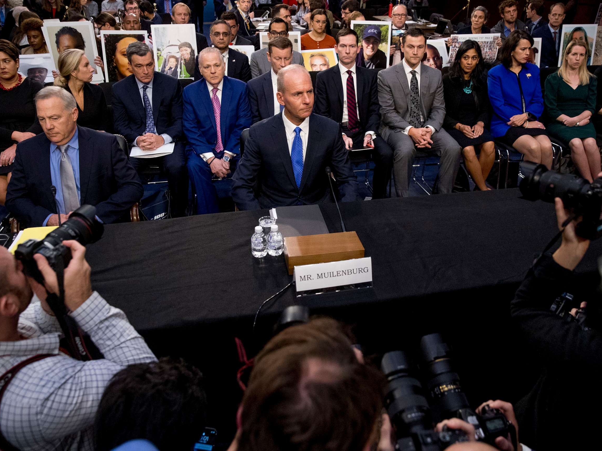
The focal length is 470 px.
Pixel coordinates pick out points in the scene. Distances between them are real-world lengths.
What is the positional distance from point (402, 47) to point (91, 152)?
287cm

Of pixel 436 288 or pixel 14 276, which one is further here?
pixel 436 288

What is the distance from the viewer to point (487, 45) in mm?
5006

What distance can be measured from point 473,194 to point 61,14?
7337mm

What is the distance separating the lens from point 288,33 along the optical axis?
501cm

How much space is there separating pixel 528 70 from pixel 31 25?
4881 millimetres

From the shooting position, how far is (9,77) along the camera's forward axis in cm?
361

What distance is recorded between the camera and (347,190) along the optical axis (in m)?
2.87

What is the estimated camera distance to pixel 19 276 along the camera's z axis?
1213 millimetres

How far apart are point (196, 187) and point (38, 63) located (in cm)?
233

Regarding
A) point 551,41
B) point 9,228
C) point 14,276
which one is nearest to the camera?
point 14,276

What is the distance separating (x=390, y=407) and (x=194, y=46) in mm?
4618

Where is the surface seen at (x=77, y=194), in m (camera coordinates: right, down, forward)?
(-1.29, -0.18, 2.74)

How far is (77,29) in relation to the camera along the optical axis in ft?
15.8

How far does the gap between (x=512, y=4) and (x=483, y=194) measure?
4806 millimetres

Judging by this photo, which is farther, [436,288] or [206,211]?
[206,211]

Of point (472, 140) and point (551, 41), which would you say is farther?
point (551, 41)

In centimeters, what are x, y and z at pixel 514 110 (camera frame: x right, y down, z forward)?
(190, -103, 411)

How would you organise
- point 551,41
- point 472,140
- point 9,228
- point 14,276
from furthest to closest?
point 551,41 → point 472,140 → point 9,228 → point 14,276

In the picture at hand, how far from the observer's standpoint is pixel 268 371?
762 mm

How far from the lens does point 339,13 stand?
9.64 meters

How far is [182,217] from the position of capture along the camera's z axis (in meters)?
2.33

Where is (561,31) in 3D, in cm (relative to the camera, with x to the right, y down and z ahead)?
(315, -235, 555)
